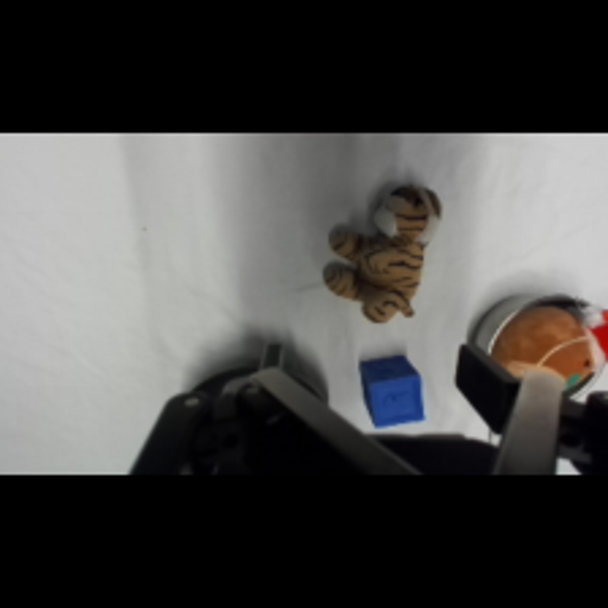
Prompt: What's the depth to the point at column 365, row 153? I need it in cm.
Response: Maybe 32.9 cm.

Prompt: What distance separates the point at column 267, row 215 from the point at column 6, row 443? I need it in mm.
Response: I get 419 mm.

